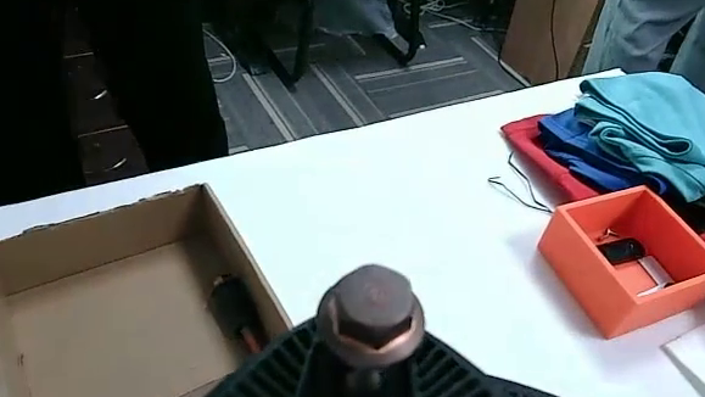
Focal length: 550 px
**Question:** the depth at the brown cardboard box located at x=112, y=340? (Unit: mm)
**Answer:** I'd say 376 mm.

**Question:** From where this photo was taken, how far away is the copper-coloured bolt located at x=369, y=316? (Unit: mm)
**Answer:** Roughly 114 mm from the viewpoint.

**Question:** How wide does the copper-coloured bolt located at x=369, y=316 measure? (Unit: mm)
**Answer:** Just about 22 mm.

